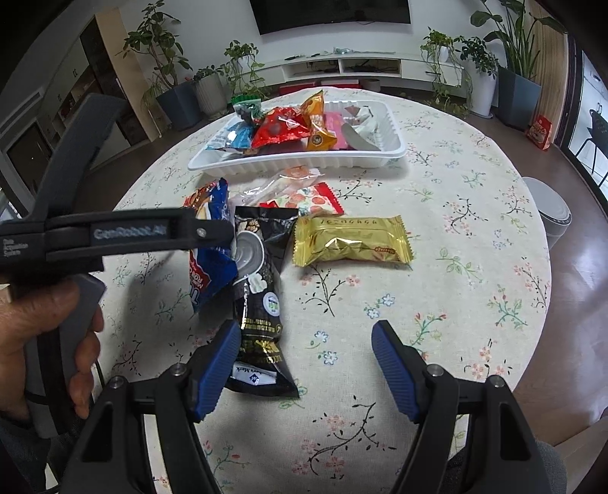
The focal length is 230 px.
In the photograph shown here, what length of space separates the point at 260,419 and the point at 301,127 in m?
0.293

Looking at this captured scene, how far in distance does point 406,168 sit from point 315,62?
2.122m

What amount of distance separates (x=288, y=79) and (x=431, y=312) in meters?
2.179

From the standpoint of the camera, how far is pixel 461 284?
5.78 inches

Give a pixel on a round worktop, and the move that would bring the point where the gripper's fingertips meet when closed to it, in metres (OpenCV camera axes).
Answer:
(475,236), offset (0.150, -0.061, 0.037)

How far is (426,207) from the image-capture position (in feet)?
0.637

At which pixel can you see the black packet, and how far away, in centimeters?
(258,289), 13.7 centimeters

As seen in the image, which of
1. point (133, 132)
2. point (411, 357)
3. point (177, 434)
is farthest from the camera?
point (133, 132)

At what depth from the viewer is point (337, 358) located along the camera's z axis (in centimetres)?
13.8

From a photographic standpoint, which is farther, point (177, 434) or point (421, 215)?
point (421, 215)

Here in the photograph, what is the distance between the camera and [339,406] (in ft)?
0.393

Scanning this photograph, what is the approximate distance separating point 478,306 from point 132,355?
291 mm

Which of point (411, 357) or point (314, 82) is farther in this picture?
point (314, 82)

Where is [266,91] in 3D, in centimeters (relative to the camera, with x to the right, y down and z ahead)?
(-33.8, -152.3, 164.3)

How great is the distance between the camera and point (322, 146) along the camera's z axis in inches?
9.63

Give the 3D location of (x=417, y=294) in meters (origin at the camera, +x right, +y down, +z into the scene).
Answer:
(0.079, 0.022, 0.151)

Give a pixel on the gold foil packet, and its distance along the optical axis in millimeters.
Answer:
(352, 241), 163 millimeters

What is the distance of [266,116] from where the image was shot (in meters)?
0.264

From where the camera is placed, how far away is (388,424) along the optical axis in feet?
0.349

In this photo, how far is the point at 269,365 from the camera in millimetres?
118
